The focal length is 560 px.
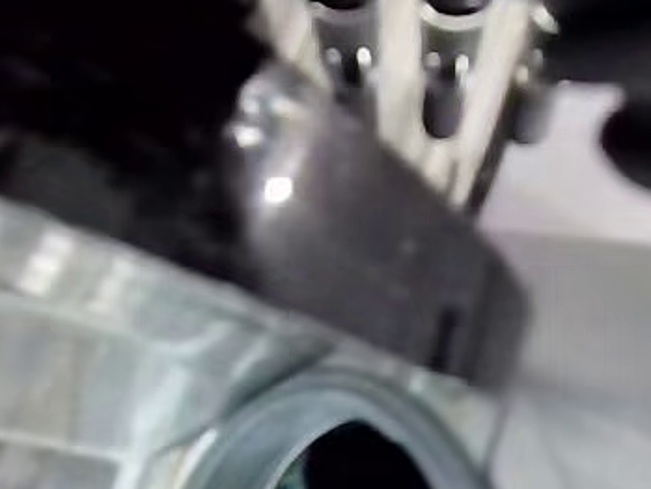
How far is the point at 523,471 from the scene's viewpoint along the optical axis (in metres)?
0.293

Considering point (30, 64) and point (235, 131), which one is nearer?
point (30, 64)

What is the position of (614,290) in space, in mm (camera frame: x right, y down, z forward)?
(155, 25, 282)

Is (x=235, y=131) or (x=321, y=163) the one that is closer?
(x=235, y=131)

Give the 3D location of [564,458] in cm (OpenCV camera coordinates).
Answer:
(12.3, 11.1, 27.5)

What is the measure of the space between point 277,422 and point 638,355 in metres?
0.326

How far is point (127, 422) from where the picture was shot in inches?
23.47

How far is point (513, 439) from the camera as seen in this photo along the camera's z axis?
11.92 inches

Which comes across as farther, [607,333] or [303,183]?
[607,333]

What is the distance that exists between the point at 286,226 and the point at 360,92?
0.166ft

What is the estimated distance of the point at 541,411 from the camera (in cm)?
29.3

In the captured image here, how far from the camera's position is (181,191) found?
171 mm

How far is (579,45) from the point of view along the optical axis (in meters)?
0.059

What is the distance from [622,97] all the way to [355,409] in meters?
0.368

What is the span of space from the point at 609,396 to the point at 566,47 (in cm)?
25.7

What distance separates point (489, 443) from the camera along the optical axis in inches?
12.43

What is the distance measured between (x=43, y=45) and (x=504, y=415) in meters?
0.276

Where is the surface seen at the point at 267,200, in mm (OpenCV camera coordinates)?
(-18, -14, 188)

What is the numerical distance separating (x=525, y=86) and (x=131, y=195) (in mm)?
111

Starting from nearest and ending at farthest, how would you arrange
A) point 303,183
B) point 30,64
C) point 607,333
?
point 30,64 < point 303,183 < point 607,333

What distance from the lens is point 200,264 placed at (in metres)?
0.178

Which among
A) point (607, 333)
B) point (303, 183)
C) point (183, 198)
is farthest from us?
point (607, 333)

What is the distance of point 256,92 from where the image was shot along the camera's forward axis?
0.179 meters
